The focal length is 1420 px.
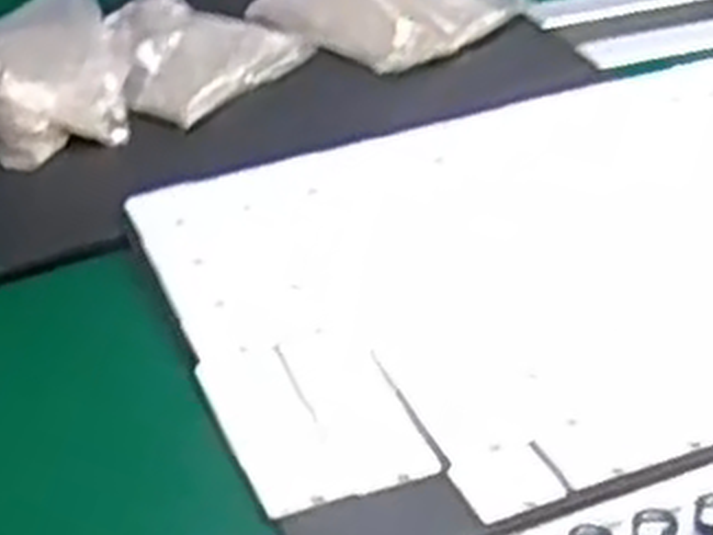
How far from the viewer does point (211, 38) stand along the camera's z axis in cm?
110.6

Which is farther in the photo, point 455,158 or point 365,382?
point 455,158

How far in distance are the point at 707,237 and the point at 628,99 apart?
158 millimetres

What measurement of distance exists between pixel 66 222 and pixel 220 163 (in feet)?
0.380

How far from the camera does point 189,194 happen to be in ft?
3.128

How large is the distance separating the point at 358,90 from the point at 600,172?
19.4cm

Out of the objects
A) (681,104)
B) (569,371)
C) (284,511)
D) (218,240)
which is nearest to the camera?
(284,511)

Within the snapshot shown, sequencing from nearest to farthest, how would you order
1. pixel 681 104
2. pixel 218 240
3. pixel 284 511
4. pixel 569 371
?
1. pixel 284 511
2. pixel 569 371
3. pixel 218 240
4. pixel 681 104

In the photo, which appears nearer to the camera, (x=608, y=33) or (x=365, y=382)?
(x=365, y=382)

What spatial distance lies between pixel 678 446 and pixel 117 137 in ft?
1.539

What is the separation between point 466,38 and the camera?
1.103 m

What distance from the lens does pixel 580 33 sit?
113.6 cm

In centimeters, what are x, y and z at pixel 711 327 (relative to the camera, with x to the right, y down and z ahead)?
(21.0, 3.6, 84.6)

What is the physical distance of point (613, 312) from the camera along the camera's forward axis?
0.857 m

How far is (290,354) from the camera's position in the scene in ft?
2.706

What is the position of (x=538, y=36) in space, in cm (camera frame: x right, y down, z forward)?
(14.4, -18.3, 113.0)

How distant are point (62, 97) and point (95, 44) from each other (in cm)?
6.8

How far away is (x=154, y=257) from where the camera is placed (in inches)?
35.47

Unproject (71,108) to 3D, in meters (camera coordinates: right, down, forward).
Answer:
(-0.204, -0.114, 1.011)

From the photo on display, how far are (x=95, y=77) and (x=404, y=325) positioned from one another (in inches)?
13.38

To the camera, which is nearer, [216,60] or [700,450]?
[700,450]

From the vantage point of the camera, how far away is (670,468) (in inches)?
28.95

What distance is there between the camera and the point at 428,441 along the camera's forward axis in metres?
0.763
